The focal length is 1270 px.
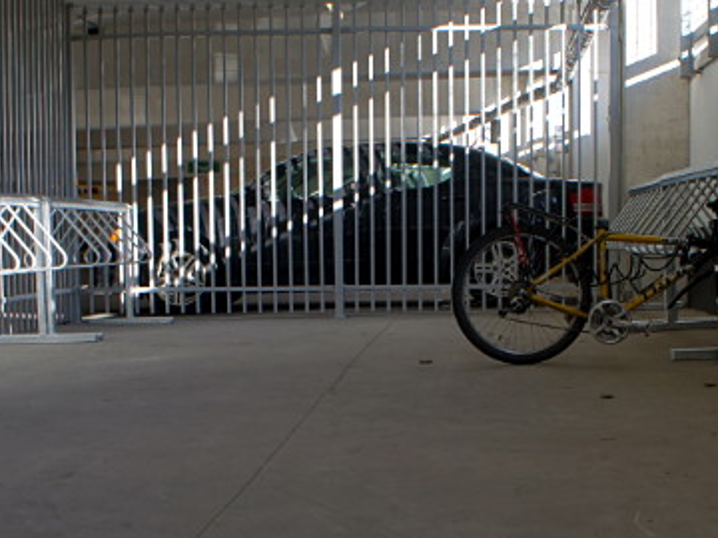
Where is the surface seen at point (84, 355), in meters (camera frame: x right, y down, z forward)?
(-1.69, 0.54, 7.95)

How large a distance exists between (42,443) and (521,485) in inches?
73.5

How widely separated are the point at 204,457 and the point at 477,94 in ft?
30.2

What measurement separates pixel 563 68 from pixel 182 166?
11.9ft

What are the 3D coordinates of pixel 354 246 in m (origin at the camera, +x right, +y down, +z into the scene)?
(-0.04, -0.20, 11.67)

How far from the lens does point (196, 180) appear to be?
38.6 ft

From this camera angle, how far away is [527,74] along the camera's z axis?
1209 cm

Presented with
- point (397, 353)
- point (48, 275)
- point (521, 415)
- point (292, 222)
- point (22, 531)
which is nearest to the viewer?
point (22, 531)

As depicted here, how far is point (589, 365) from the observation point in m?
6.60

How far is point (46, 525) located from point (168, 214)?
874cm

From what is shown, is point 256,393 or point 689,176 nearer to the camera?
point 256,393

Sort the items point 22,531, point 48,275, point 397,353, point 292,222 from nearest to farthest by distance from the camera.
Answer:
1. point 22,531
2. point 397,353
3. point 48,275
4. point 292,222

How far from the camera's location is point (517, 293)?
21.3 ft

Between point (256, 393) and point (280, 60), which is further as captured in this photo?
point (280, 60)

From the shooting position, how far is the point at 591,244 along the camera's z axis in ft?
21.2

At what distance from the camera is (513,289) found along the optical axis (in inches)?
255

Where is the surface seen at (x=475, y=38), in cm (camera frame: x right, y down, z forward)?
(118, -231, 1299)

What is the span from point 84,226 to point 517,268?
4.98 m

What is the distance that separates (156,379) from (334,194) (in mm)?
5195

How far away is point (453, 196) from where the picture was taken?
11602 millimetres

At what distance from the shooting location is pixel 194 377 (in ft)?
21.6

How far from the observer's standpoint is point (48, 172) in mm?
10924

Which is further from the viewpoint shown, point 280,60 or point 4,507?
point 280,60
